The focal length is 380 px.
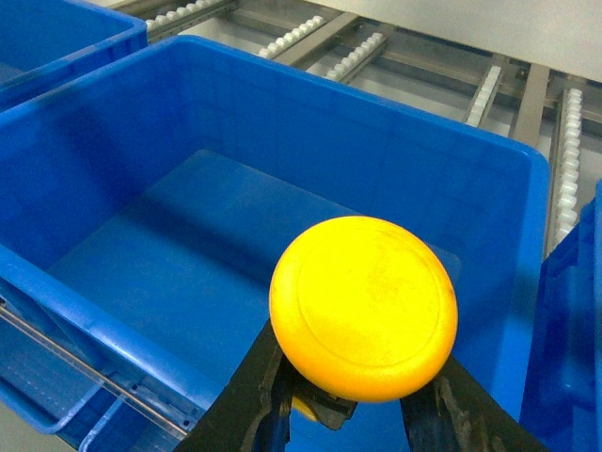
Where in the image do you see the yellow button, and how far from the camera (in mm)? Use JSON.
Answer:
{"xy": [364, 305], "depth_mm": 70}

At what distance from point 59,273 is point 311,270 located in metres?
0.43

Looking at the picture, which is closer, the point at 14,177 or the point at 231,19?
the point at 14,177

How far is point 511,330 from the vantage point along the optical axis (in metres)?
0.22

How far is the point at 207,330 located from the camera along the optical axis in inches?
14.95

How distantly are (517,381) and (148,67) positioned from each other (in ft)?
1.47

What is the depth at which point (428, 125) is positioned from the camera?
36.4 cm

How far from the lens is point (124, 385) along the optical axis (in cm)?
32.4

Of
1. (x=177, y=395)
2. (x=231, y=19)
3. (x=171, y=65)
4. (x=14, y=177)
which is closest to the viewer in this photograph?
(x=177, y=395)

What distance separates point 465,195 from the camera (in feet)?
1.28

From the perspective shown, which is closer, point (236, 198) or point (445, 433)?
point (445, 433)

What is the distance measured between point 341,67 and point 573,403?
2.433 ft

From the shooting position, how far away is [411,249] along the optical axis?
78 mm

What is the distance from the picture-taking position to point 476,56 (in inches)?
33.68

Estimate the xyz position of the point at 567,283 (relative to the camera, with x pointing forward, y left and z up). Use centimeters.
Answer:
(27.3, -19.0, -3.5)

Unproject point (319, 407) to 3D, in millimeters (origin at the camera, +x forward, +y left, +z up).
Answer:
(82, -3, -38)

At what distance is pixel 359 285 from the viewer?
0.236 ft

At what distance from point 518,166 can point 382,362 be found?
34.3 centimetres
